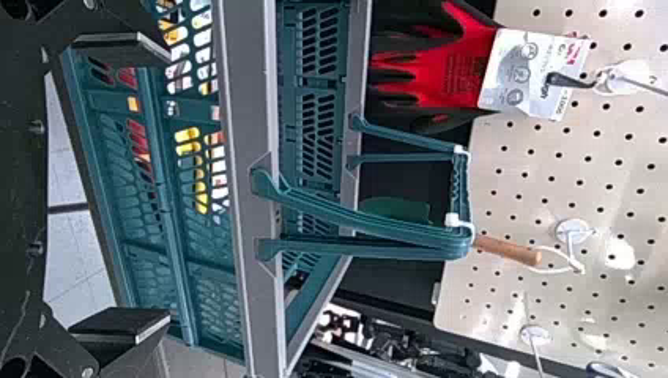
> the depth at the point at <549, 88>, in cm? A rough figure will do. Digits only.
33
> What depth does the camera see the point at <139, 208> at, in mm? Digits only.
252
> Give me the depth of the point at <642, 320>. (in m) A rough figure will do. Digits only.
0.43
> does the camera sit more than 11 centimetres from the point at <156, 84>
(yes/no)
Yes
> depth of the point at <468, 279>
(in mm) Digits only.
486
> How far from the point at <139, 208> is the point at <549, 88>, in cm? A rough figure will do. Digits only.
38
